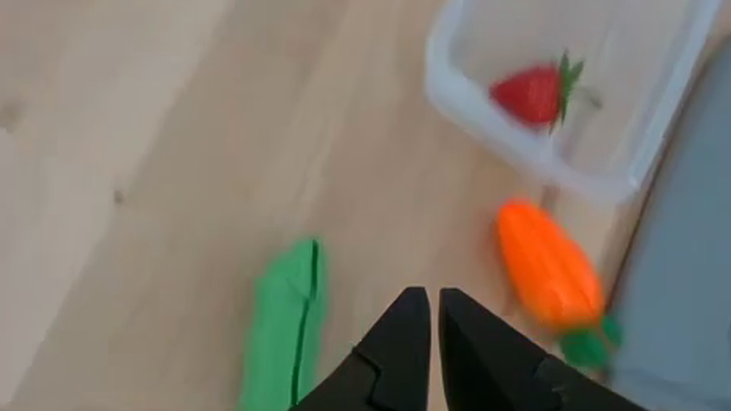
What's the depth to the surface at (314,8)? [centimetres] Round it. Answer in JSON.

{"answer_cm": 25}

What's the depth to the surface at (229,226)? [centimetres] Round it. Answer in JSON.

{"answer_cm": 23}

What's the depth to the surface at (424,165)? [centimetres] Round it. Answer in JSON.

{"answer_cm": 26}

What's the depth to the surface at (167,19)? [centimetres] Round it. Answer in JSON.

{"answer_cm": 23}

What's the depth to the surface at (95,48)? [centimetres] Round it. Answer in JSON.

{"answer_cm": 22}

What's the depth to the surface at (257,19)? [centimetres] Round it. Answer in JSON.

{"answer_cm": 25}

